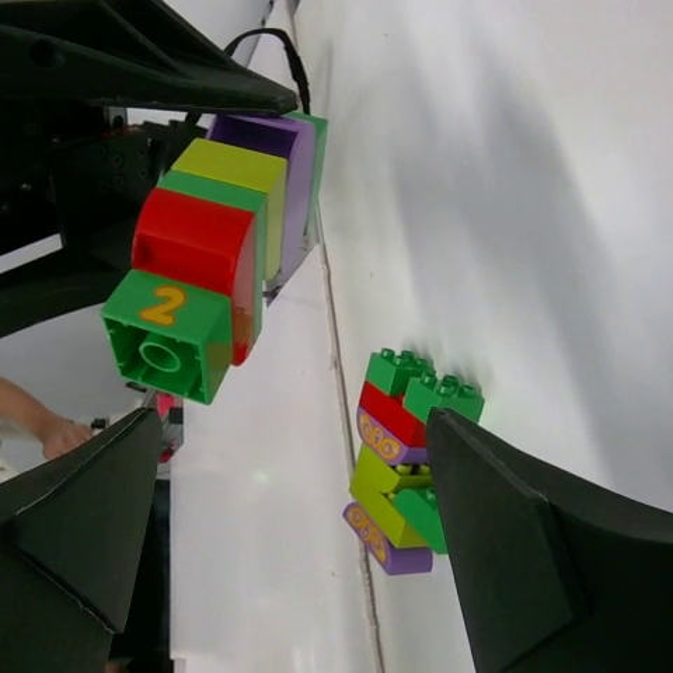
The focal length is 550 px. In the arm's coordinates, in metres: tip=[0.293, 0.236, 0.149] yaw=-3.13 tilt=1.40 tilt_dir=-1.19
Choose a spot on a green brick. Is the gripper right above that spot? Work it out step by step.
Green brick: at (168, 349)
Where the gripper would land: (664, 451)
Error right in the image ~ -0.015 m
Error up in the image ~ 0.021 m
Image right, in the arm's axes = (cos(yaw), sin(yaw)) = (cos(-3.13), sin(-3.13)) = (-1.000, -0.012)
Image up, in the arm's axes = (-sin(yaw), cos(yaw)) = (0.012, -1.000)
Move = error right * image right + error up * image up = -0.015 * (-1.000, -0.012) + 0.021 * (0.012, -1.000) = (0.015, -0.021) m
New position = tip + move = (0.293, 0.236) + (0.015, -0.021) = (0.308, 0.215) m
Length of the move = sqrt(0.015**2 + (-0.021)**2) = 0.026 m
Lined up (within 0.02 m)? 0.026 >= 0.02, so no
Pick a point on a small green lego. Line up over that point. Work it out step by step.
Small green lego: at (426, 393)
Where the gripper would land: (664, 451)
Error right in the image ~ -0.109 m
Error up in the image ~ 0.043 m
Image right, in the arm's axes = (cos(yaw), sin(yaw)) = (cos(-3.13), sin(-3.13)) = (-1.000, -0.012)
Image up, in the arm's axes = (-sin(yaw), cos(yaw)) = (0.012, -1.000)
Move = error right * image right + error up * image up = -0.109 * (-1.000, -0.012) + 0.043 * (0.012, -1.000) = (0.110, -0.042) m
New position = tip + move = (0.293, 0.236) + (0.110, -0.042) = (0.403, 0.194) m
Length of the move = sqrt(0.110**2 + (-0.042)**2) = 0.118 m
Lined up before moving (within 0.02 m)? 0.118 >= 0.02, so no
